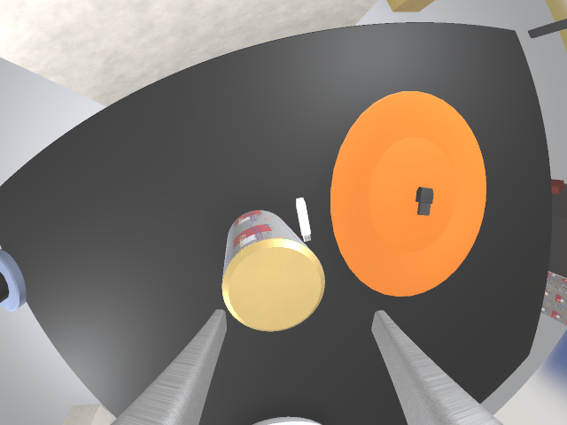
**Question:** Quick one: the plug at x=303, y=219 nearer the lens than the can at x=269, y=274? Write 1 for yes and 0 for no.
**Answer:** 0

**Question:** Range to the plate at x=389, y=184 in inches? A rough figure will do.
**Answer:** Around 11 in.

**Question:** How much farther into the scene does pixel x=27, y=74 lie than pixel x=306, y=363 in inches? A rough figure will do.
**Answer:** Around 16 in.

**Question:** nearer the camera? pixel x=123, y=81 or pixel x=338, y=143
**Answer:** Pixel x=338, y=143.

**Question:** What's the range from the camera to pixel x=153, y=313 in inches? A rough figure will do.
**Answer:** Around 10 in.

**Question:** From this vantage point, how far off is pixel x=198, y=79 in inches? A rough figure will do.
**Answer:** Around 9 in.

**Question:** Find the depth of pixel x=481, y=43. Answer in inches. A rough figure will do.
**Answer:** Around 11 in.

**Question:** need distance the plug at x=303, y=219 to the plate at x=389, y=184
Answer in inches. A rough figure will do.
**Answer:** Around 4 in.

